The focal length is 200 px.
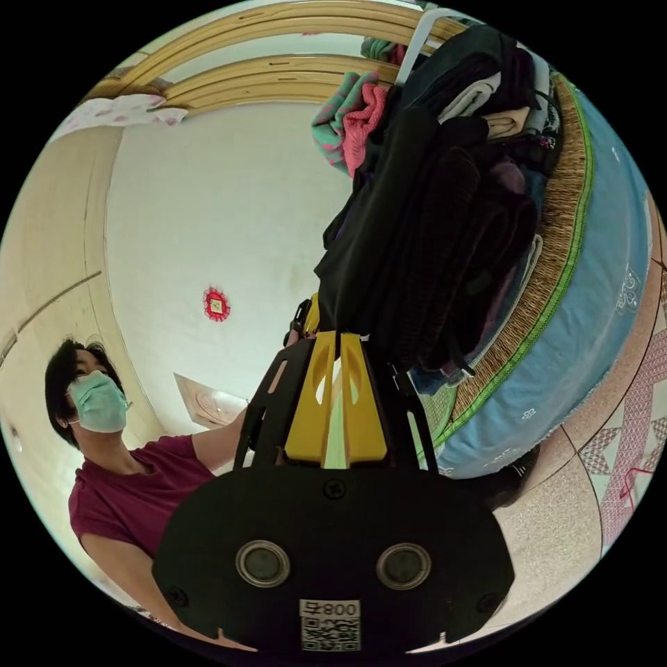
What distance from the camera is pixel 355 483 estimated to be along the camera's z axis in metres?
0.047
